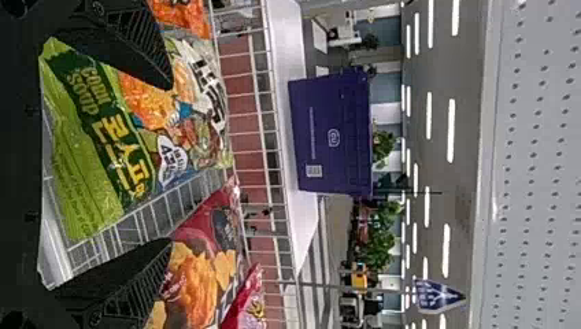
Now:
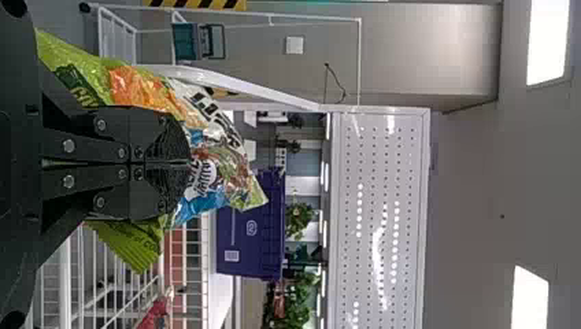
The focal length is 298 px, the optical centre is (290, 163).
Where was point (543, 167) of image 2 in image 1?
out of view
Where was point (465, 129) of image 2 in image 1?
out of view
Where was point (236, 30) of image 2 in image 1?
out of view
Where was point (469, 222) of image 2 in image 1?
out of view
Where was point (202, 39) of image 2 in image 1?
out of view
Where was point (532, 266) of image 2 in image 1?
out of view
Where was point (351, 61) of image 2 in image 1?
out of view
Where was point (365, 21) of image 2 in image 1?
out of view
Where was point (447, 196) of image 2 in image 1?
out of view
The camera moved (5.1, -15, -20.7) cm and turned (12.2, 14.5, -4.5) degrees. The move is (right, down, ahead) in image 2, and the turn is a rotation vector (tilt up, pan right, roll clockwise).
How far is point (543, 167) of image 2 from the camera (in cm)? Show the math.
In image 1: out of view, so can't triangulate
Depth ≈ 176.6 cm
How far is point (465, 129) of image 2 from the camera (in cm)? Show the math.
In image 1: out of view, so can't triangulate
Depth ≈ 257.9 cm
